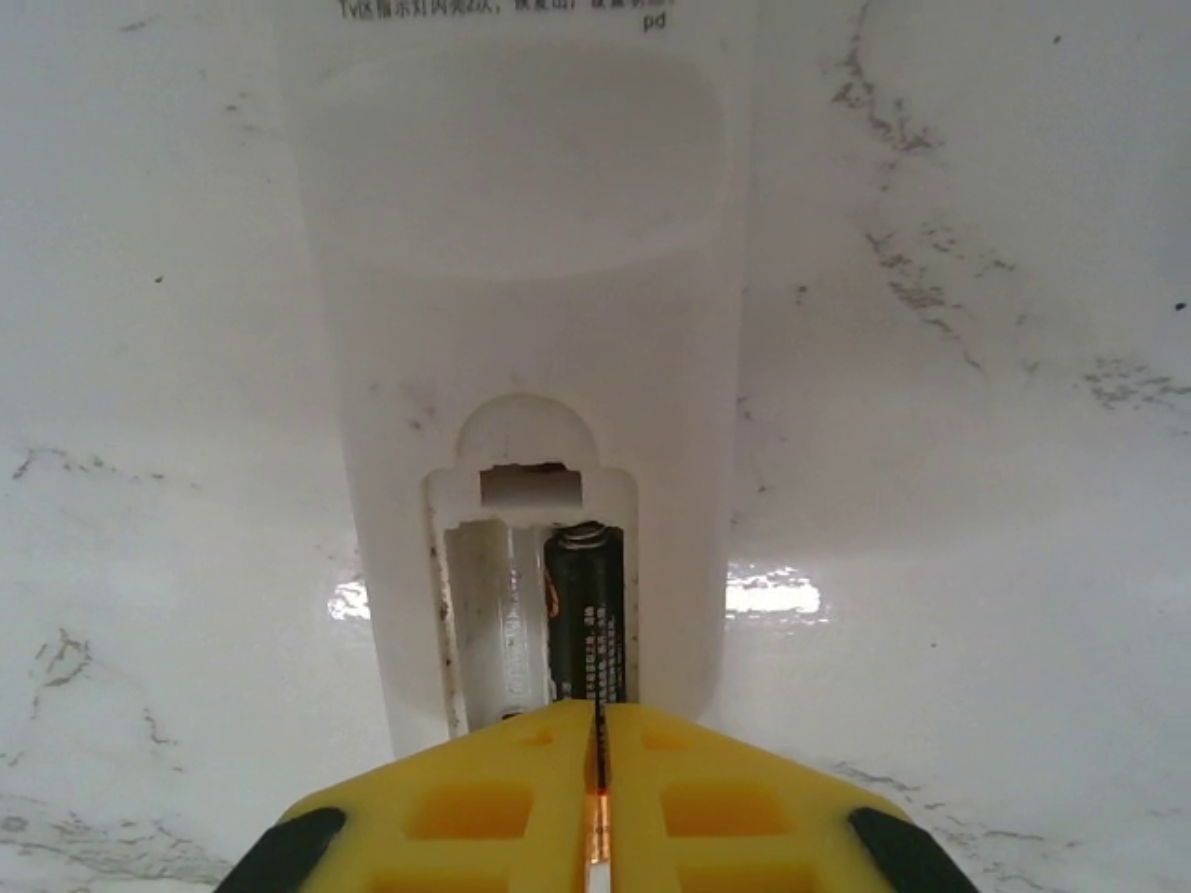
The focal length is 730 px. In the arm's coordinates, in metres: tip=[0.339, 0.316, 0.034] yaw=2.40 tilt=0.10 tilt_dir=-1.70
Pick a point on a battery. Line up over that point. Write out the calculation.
Battery: pixel (590, 614)
Spot straight below the gripper: (609, 628)
Error right in the picture ≈ -0.001 m
Error up in the picture ≈ 0.016 m
Picture right, in the arm's axes = (cos(yaw), sin(yaw)) = (cos(2.40), sin(2.40)) = (-0.737, 0.675)
Picture up, in the arm's axes = (-sin(yaw), cos(yaw)) = (-0.675, -0.737)
Move = error right * picture right + error up * picture up = -0.001 * (-0.737, 0.675) + 0.016 * (-0.675, -0.737) = (-0.010, -0.012) m
New position = tip + move = (0.339, 0.316) + (-0.010, -0.012) = (0.329, 0.304) m
Length of the move = sqrt((-0.010)^2 + (-0.012)^2) = 0.016 m
Lined up to begin with (within 0.02 m)? 0.016 < 0.02, so yes
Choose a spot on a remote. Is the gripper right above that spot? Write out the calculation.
Remote: pixel (521, 224)
Spot straight below the gripper: (609, 628)
Error right in the picture ≈ -0.008 m
Error up in the picture ≈ 0.062 m
Picture right, in the arm's axes = (cos(yaw), sin(yaw)) = (cos(2.40), sin(2.40)) = (-0.737, 0.675)
Picture up, in the arm's axes = (-sin(yaw), cos(yaw)) = (-0.675, -0.737)
Move = error right * picture right + error up * picture up = -0.008 * (-0.737, 0.675) + 0.062 * (-0.675, -0.737) = (-0.036, -0.051) m
New position = tip + move = (0.339, 0.316) + (-0.036, -0.051) = (0.303, 0.265) m
Length of the move = sqrt((-0.036)^2 + (-0.051)^2) = 0.062 m
Lined up (within 0.02 m)? 0.062 >= 0.02, so no
